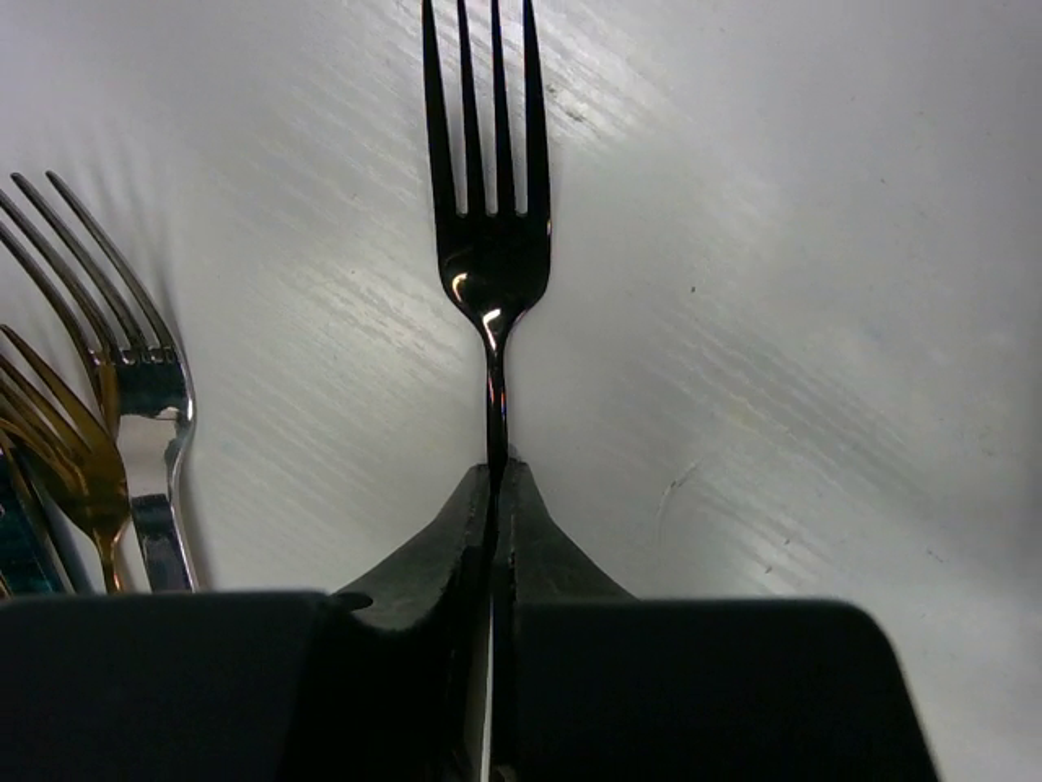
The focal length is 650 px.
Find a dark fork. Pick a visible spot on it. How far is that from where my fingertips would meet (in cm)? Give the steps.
Where the fingertips would meet: pixel (501, 478), depth ≈ 14.9 cm
Dark fork: pixel (494, 256), depth ≈ 13.1 cm
Forward = object depth − fingertip depth = 13.1 − 14.9 = -1.8 cm
Right of the fingertips ≈ -0.1 cm
Down from the fingertips ≈ -4.7 cm
Distance = √(forward² + right² + down²) = √((-1.8)² + (-0.1)² + (-4.7)²) = 5.0 cm
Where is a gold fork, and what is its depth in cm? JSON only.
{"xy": [74, 460], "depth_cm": 14.9}
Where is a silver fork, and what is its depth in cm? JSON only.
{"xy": [139, 370], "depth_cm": 14.2}
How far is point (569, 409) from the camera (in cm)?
14.1
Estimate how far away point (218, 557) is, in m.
0.157
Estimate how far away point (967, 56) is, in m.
0.115
